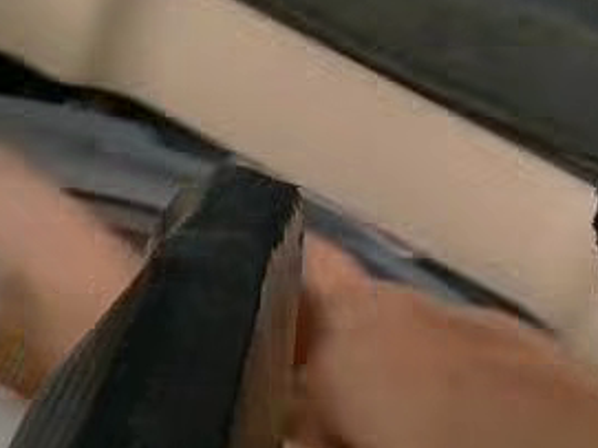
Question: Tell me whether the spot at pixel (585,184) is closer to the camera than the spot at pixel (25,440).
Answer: No.

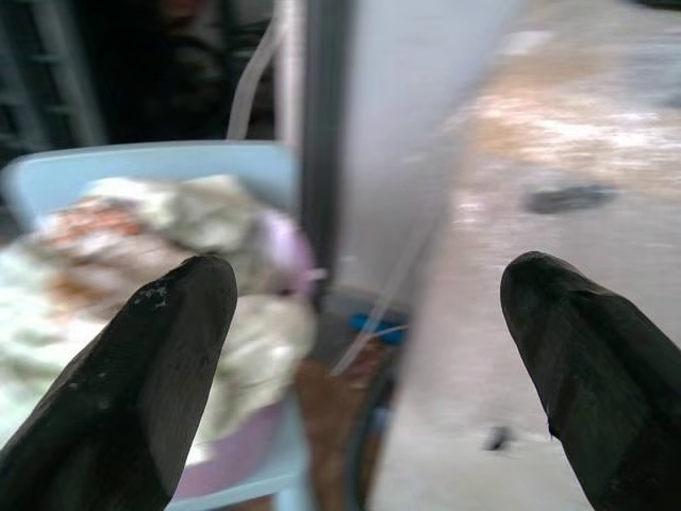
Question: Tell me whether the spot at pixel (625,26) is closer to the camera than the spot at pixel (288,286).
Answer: Yes.

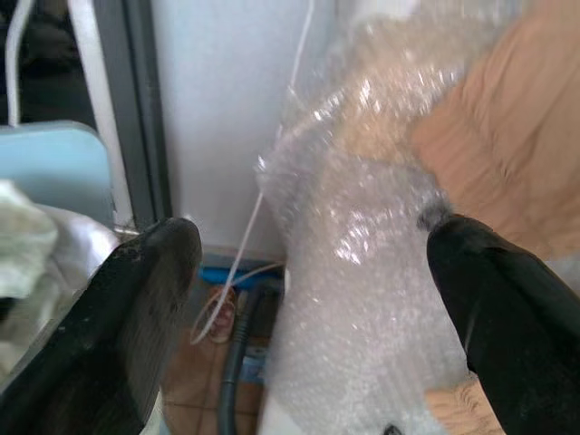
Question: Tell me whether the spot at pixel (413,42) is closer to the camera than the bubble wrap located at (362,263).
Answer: Yes.

